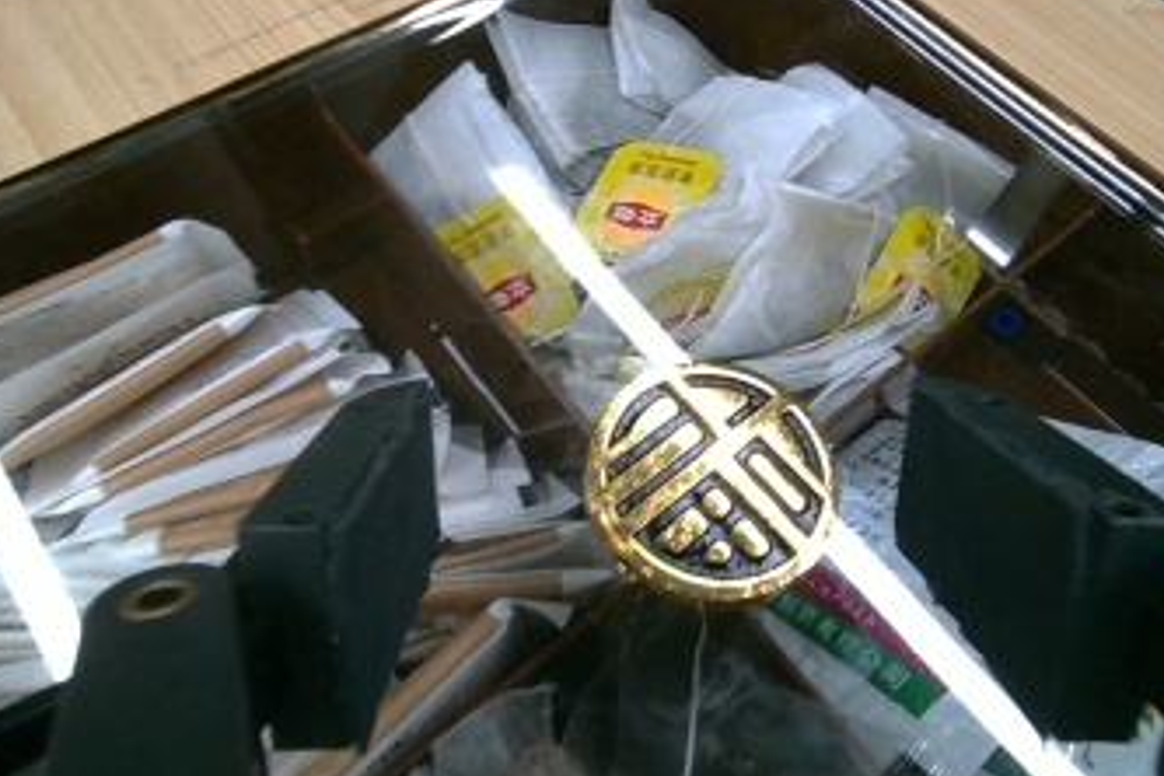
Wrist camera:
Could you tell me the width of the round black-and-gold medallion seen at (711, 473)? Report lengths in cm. 3.2 centimeters
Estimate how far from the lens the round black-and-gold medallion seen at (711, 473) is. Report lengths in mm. Its depth is about 97 millimeters.
